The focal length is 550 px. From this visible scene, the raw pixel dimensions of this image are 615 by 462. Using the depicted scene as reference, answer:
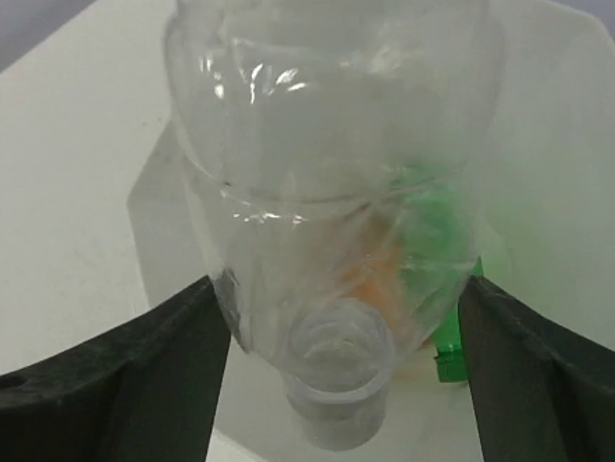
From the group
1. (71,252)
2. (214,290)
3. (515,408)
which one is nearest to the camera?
(515,408)

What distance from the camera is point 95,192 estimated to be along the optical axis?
1.913 ft

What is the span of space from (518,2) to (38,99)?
0.566 m

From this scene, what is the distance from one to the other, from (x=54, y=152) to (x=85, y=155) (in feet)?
0.123

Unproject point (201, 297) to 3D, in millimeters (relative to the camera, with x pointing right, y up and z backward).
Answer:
(-23, -14, -123)

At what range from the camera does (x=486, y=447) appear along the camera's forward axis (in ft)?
0.383

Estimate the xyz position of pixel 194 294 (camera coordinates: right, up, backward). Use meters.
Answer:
(-0.025, -0.014, -0.125)

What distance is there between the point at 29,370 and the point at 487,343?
84 millimetres

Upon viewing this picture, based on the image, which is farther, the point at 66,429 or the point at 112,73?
the point at 112,73

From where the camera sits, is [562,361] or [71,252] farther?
[71,252]

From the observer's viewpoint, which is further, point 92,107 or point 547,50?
point 92,107

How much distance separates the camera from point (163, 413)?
9.9cm

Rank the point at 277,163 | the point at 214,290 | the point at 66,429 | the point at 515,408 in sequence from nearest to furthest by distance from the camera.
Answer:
the point at 66,429 → the point at 515,408 → the point at 214,290 → the point at 277,163

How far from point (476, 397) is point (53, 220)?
0.554 meters

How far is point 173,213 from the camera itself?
0.811 ft

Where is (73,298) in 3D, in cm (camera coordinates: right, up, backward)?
(-23.1, -6.6, -56.4)

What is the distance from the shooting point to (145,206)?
0.777ft

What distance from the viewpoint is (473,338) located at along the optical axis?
0.127m

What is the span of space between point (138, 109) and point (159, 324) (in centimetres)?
52.9

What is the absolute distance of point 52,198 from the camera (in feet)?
1.950

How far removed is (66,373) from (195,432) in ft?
0.144

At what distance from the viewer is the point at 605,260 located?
0.226 m

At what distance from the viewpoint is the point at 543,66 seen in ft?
0.752
